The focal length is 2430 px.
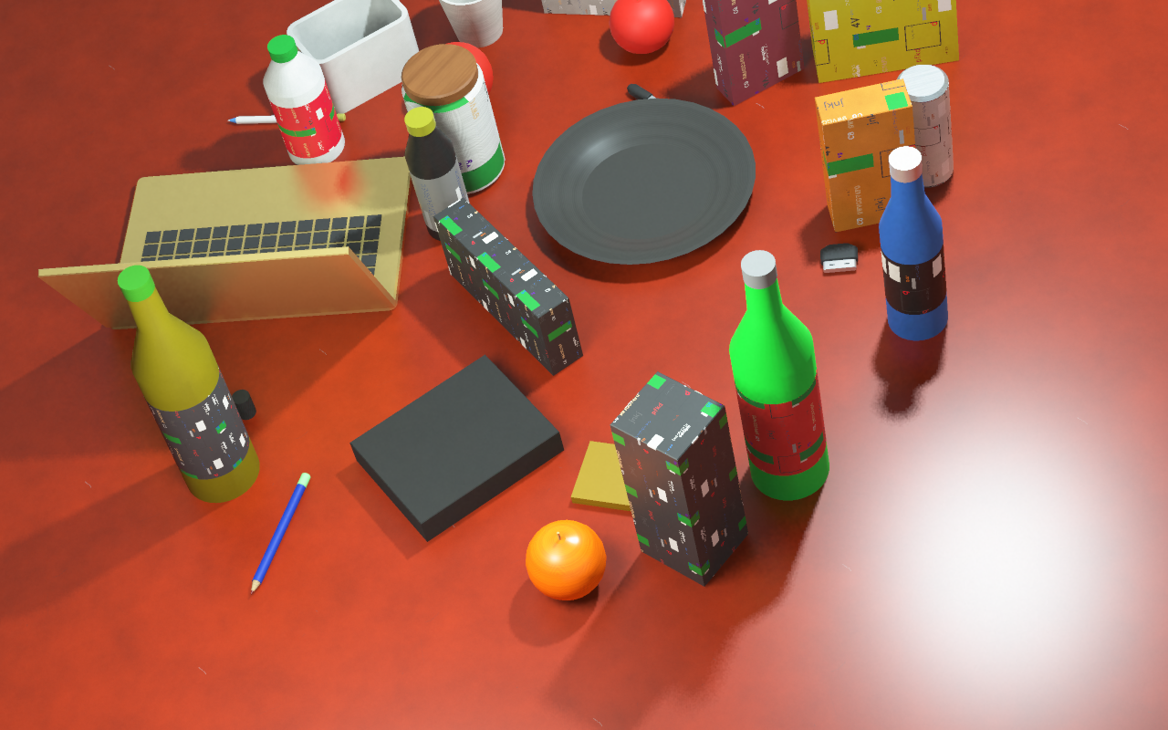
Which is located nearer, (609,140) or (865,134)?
(865,134)

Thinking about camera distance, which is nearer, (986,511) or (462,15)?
(986,511)

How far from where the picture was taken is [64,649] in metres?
2.338

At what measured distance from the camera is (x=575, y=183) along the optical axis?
260.7 centimetres

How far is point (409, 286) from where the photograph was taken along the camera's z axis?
2562 mm

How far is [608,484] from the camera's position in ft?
7.700

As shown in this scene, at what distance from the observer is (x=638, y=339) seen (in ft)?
8.094

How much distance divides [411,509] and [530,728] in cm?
26.2

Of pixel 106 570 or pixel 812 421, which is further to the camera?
pixel 106 570

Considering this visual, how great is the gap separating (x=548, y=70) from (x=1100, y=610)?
0.927 m

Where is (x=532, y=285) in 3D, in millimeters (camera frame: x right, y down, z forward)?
(-51, -79, 2411)

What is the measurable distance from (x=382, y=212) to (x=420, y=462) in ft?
1.190

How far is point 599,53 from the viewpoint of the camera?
2.738 metres

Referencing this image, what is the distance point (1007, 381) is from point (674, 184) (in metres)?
0.440

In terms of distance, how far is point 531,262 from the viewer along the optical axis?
2556 mm

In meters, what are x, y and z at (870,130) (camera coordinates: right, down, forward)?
(0.283, -0.232, 2.408)

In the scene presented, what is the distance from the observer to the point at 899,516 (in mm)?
2282
